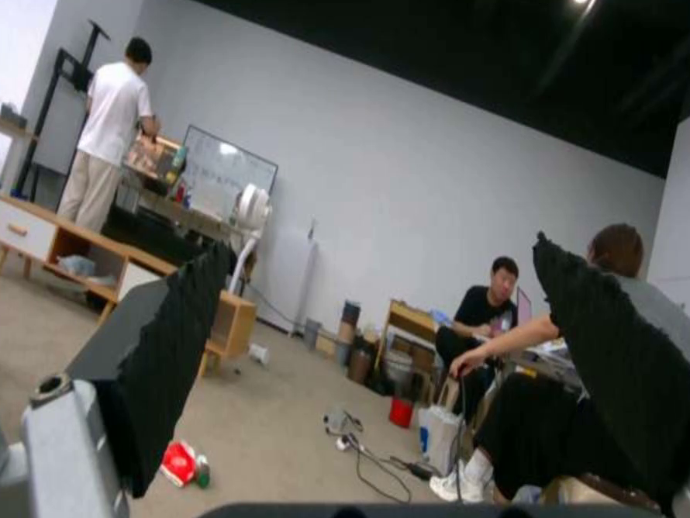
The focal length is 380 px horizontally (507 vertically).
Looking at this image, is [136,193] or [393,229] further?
[393,229]

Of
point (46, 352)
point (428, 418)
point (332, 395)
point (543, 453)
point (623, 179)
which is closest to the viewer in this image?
point (543, 453)

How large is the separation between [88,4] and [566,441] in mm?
5348

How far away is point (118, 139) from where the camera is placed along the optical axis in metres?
3.105

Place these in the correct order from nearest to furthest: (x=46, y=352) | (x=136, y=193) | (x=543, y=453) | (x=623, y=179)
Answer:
(x=543, y=453)
(x=46, y=352)
(x=136, y=193)
(x=623, y=179)

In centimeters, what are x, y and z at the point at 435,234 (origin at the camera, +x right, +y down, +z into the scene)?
(126.5, -25.8, 526.8)

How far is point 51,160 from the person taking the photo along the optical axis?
4194mm

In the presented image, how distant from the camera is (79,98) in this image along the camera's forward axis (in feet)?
14.101

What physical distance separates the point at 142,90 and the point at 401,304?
2.944m

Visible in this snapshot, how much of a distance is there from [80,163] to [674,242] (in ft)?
18.062

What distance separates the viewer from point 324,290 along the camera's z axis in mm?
5333

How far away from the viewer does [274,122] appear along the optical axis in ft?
18.509

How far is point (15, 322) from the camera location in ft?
6.144

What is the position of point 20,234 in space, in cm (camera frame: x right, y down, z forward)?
(-200.8, -11.4, 237.4)

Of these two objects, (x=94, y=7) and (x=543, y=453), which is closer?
(x=543, y=453)

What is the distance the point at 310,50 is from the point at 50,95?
3257 mm

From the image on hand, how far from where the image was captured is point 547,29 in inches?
208.65

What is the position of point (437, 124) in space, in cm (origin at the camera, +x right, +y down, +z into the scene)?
(133.5, -145.5, 541.1)

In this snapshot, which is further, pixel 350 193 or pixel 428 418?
pixel 350 193

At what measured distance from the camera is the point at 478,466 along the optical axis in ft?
5.399

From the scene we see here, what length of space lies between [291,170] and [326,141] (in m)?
0.604

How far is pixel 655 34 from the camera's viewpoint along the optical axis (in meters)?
4.734

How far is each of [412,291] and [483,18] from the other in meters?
3.057
